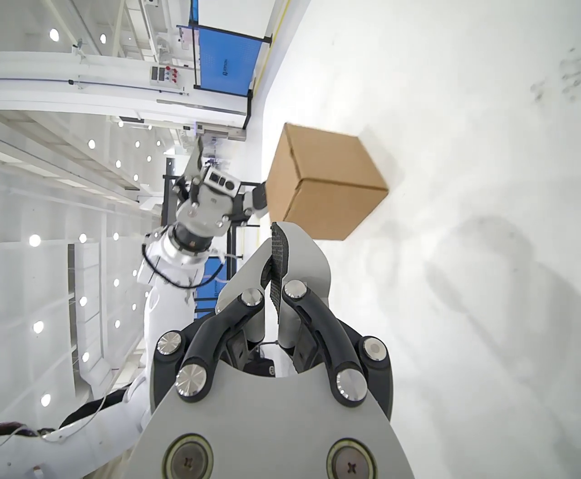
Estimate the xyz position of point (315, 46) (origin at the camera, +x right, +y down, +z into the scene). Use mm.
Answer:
(61, -285, 323)

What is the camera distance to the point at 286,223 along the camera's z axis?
0.387 ft

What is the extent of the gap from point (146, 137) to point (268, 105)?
6.05m

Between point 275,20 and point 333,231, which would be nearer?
point 333,231

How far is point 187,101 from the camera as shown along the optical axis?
3543 mm

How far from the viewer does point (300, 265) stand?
0.10 meters

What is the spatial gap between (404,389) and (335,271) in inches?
5.25

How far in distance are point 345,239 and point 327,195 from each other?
8.7cm

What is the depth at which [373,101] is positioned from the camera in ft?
0.66

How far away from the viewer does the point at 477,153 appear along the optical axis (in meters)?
0.12

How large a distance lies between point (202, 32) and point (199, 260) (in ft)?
12.75

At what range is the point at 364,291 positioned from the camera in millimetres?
214

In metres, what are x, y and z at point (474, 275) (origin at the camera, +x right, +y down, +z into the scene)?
(0.115, 0.026, 0.117)

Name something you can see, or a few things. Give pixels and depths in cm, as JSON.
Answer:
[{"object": "carton", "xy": [322, 182], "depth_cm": 16.9}]

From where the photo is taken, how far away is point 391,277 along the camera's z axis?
0.18m

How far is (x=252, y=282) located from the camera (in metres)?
0.10

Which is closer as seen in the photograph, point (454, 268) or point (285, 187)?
point (454, 268)

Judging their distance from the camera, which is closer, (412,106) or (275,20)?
(412,106)
